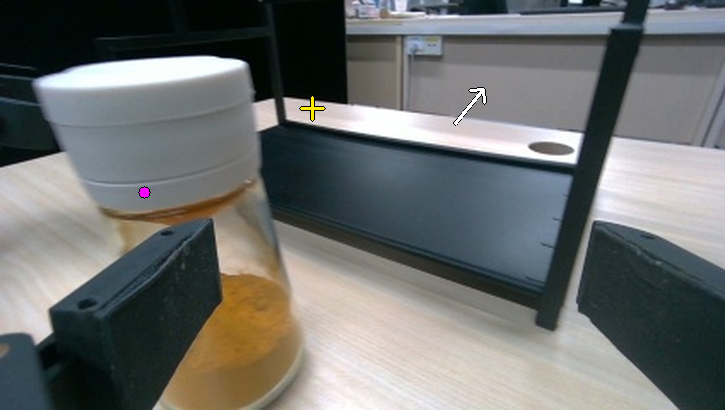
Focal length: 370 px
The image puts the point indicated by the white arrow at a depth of one hundred sixty-one centimetres.
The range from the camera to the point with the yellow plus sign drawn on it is sixty-eight centimetres.
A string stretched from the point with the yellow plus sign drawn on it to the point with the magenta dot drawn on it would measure sixty-two centimetres.
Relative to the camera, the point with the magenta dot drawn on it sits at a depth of eight centimetres.
